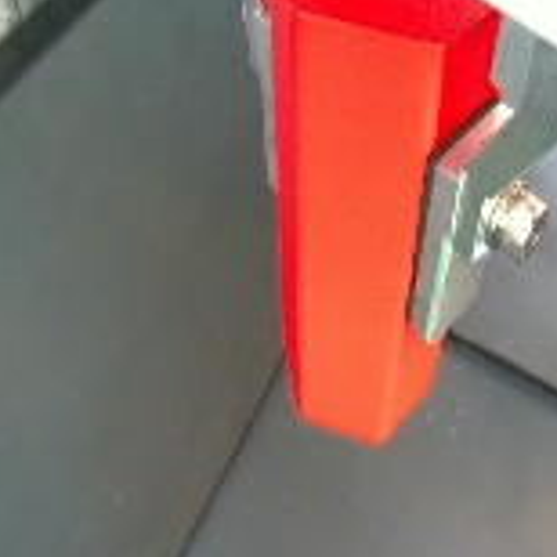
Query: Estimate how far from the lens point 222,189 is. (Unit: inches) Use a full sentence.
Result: The range from the camera to point 222,189 is 15.6 inches.
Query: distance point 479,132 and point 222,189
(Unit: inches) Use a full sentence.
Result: A straight line from point 479,132 to point 222,189 would be 11.8 inches long.
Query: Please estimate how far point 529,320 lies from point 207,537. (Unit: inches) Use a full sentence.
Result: In the real scene, point 529,320 and point 207,537 are separated by 10.1 inches, point to point.
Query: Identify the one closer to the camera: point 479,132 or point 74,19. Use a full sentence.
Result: Of point 479,132 and point 74,19, nearest the camera position is point 479,132.
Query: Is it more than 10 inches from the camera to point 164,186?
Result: Yep.
